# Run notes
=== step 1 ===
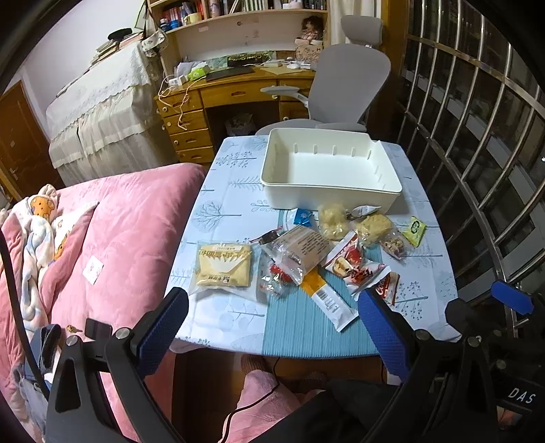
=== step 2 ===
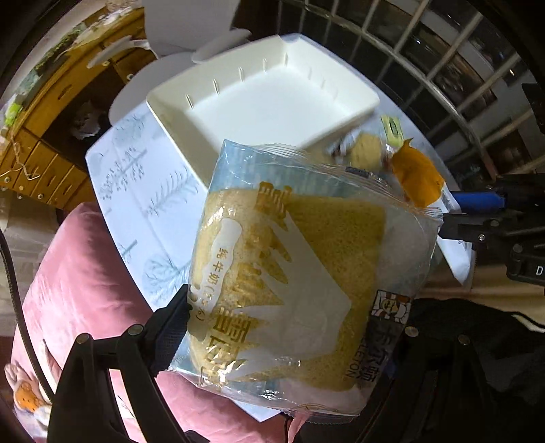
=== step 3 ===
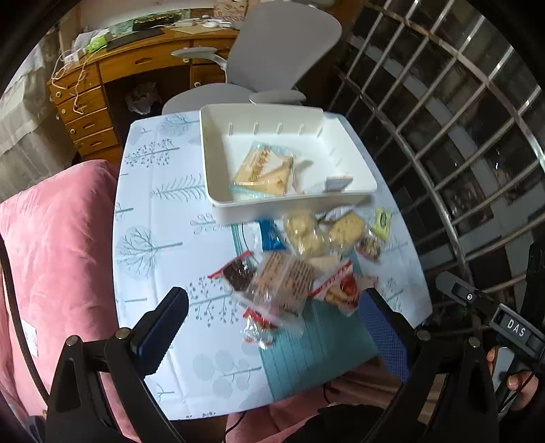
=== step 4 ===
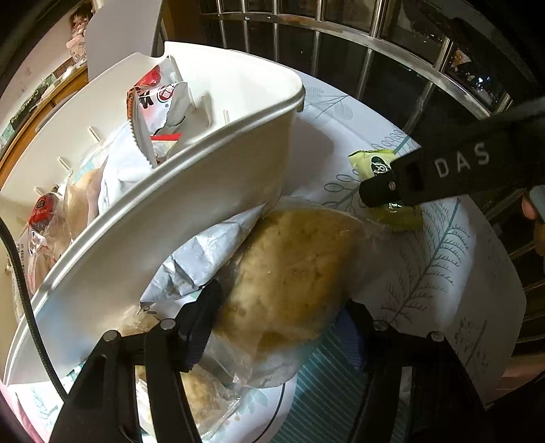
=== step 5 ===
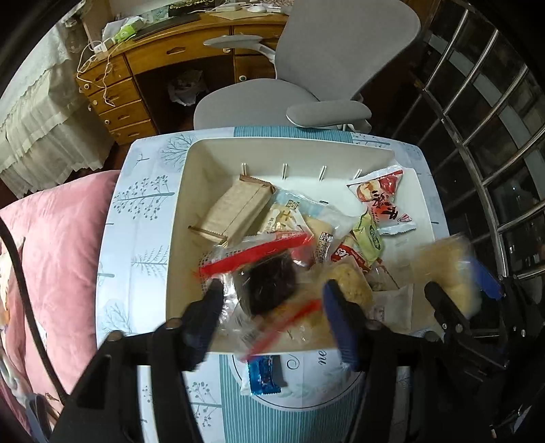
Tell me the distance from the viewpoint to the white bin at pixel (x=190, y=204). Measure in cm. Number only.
24.9
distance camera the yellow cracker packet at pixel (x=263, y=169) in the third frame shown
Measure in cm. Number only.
39.9
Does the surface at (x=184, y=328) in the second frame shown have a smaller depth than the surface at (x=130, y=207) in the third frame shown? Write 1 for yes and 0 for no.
1
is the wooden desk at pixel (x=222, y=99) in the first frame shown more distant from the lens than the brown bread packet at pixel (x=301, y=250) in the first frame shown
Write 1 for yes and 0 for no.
1
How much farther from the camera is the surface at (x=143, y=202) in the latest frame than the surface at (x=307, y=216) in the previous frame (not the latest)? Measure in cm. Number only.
21.0
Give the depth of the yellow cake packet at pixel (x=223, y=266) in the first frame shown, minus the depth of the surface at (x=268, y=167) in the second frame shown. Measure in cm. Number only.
35.1
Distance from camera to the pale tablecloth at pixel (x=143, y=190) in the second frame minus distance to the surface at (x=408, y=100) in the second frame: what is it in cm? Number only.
-13.1
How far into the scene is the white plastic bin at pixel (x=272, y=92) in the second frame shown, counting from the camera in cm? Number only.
37.0
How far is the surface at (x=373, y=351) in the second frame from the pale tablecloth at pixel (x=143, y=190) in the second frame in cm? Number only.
39.6
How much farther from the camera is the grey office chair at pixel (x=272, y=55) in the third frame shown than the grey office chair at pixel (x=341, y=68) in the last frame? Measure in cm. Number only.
18.2
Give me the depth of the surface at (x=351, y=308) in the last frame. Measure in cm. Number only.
8.4
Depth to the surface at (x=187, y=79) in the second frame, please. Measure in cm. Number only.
28.7
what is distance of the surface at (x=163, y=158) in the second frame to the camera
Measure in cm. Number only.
33.7
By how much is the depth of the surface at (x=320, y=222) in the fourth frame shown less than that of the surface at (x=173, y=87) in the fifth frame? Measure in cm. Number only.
91.6
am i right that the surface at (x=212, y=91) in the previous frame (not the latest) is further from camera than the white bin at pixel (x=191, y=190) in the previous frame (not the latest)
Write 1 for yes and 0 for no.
1
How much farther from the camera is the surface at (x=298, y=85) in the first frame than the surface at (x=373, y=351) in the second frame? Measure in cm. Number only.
96.0
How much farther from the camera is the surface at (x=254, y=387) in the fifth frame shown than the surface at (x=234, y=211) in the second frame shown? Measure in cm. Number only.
12.5
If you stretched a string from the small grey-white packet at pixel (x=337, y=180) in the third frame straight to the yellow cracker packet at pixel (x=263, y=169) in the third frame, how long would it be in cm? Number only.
15.3
